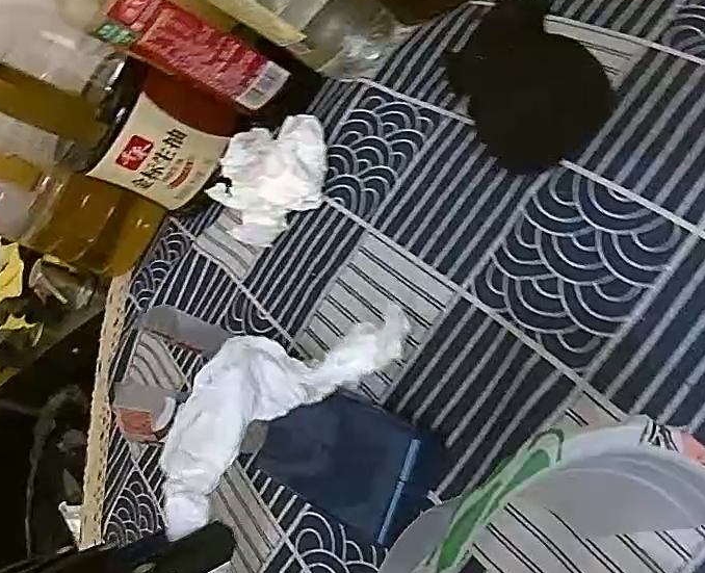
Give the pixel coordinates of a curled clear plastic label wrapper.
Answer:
(572, 488)

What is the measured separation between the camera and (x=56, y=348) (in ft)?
2.087

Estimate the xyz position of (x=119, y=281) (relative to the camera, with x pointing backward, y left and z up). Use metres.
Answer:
(-0.541, 0.204, 0.012)

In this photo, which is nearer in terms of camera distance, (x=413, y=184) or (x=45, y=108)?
(x=413, y=184)

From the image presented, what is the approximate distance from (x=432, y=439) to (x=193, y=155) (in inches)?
11.01

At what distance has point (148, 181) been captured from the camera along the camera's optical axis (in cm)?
43.5

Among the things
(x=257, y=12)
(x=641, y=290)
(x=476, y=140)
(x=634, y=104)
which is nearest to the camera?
(x=641, y=290)

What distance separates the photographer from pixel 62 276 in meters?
0.568

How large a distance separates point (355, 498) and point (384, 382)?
0.059m

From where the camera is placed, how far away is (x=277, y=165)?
0.360 m

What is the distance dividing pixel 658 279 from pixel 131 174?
34.3cm

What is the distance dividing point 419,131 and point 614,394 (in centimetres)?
18.3

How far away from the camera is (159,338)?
451 millimetres

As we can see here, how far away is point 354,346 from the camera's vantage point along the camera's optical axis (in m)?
0.278

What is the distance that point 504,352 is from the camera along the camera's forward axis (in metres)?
0.253

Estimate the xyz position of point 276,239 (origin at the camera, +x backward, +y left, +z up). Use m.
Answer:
(-0.389, 0.046, 0.029)

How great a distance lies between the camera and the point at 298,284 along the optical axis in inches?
14.21

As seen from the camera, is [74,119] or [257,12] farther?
[74,119]
